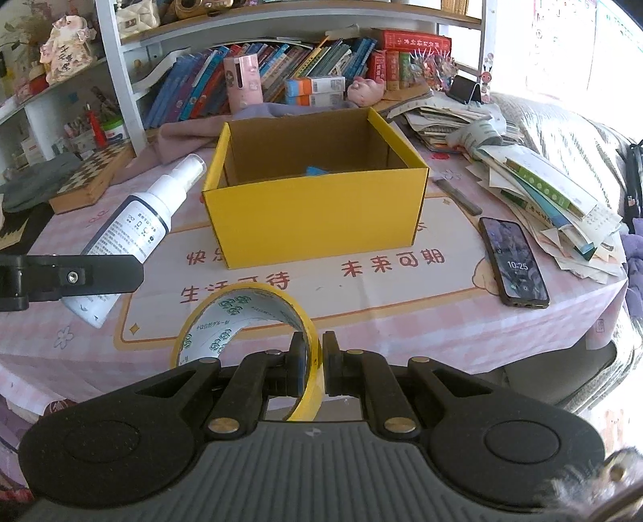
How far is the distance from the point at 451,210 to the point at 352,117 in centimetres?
22.1

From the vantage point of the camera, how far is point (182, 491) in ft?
0.118

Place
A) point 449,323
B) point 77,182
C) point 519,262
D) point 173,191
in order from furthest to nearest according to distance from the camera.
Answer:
point 77,182 → point 519,262 → point 449,323 → point 173,191

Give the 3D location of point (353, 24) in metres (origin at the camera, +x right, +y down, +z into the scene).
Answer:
(0.123, -0.707, 0.655)

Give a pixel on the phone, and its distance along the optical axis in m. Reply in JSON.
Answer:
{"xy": [514, 261], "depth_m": 0.342}

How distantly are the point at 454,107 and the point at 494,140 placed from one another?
14.6 cm

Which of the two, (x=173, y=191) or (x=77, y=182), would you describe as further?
(x=77, y=182)

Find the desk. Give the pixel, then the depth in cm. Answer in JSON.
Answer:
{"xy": [402, 313], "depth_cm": 31.6}

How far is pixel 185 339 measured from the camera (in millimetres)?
135

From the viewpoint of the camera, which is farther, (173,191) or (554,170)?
(554,170)

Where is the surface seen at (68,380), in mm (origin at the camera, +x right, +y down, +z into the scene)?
(-365, 171, 316)

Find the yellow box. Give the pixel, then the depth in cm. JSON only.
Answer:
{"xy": [317, 217], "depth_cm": 32.8}

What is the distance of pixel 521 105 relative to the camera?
0.792 m

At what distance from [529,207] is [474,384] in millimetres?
496

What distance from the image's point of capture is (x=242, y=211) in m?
0.308

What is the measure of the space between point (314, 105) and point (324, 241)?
50.8cm

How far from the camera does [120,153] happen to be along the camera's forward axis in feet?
2.041

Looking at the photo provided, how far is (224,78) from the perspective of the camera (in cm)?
65.5

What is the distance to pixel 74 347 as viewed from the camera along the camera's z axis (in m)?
0.293

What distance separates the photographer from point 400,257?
1.227 ft
